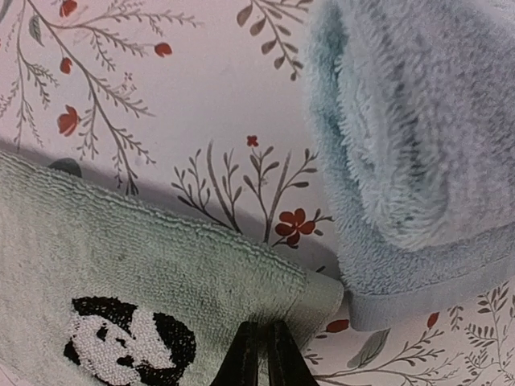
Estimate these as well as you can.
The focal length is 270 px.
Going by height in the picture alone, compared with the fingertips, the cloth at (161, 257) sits higher.
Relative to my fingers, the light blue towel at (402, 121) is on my right.
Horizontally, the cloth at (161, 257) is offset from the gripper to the left.
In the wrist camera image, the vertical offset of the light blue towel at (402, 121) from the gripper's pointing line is 3.1 inches up.
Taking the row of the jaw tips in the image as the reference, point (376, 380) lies below it.
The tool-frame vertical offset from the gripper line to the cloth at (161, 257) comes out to 1.1 inches up.
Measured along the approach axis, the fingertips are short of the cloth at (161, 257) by 0.3 inches.
